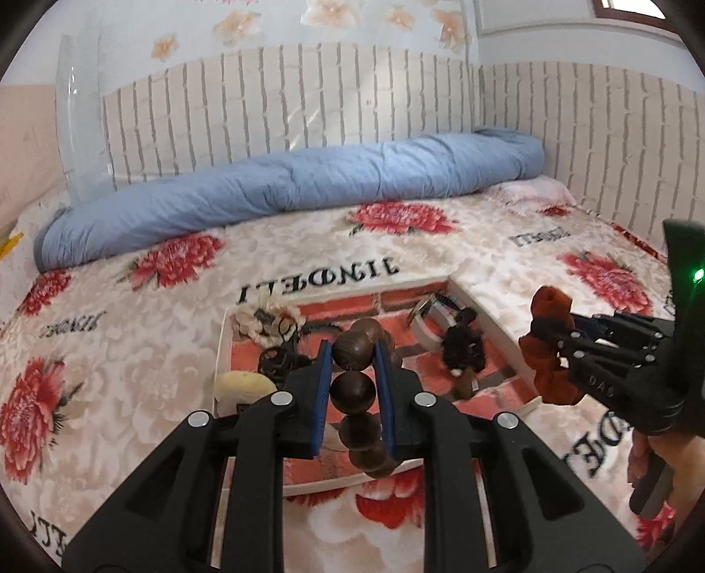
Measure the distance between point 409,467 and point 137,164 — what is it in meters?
1.319

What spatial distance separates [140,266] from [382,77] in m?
1.172

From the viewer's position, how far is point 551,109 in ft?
2.434

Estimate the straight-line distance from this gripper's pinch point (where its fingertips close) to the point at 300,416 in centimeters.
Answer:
6.0

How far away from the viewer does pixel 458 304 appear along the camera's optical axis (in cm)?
35.6

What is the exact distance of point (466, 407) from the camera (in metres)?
0.242

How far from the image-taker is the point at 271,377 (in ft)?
0.771

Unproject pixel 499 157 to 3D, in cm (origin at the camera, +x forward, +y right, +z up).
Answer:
(79.2, 52.1, 43.7)

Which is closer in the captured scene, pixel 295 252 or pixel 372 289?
pixel 372 289

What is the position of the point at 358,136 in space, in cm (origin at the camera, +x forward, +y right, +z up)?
(108.5, 2.9, 63.7)

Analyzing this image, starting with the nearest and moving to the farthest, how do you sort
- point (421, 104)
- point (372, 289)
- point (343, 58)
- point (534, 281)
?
point (372, 289) → point (534, 281) → point (343, 58) → point (421, 104)

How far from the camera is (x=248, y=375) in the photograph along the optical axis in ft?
0.705

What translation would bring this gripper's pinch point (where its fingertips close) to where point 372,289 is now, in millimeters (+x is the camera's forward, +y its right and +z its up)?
(249, 28, 22)

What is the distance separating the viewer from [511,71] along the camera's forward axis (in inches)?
33.14

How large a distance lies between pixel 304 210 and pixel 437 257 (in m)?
0.415

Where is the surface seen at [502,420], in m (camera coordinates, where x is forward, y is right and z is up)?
(0.062, 0.043, -0.040)

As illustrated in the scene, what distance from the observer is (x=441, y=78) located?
1016 millimetres

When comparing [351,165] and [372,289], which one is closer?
[372,289]

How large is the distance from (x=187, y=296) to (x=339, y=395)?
0.422 metres

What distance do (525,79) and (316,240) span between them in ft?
4.011

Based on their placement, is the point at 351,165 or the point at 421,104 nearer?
the point at 351,165

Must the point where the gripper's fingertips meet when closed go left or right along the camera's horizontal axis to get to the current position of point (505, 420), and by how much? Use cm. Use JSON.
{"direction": "right", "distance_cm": 4.4}

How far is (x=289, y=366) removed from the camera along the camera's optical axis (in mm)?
247

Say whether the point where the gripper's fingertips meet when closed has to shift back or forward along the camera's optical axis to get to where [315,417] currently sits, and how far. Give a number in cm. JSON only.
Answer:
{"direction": "back", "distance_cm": 5.9}

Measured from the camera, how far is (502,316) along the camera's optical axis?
1.160 ft

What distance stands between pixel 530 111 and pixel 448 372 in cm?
125.1

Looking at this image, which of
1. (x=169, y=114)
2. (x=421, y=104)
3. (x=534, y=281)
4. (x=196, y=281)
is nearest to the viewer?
(x=534, y=281)
